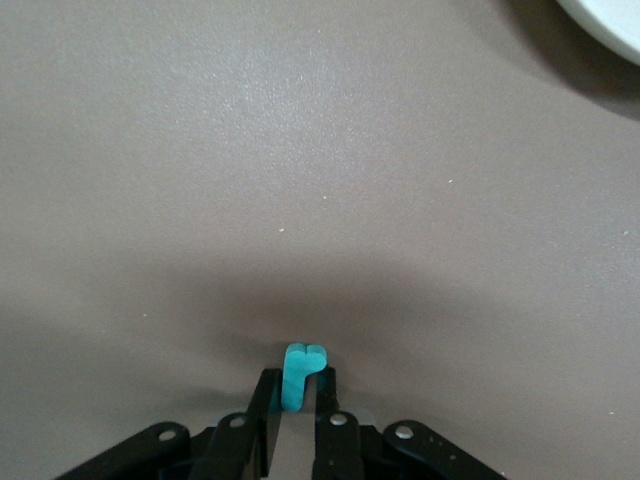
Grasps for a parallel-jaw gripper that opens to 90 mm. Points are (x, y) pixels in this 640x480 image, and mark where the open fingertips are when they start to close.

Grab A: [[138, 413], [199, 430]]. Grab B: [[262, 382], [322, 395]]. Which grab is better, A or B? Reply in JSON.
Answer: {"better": "B", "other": "misses"}

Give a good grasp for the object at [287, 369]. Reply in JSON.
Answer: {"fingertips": [[285, 427], [308, 318]]}

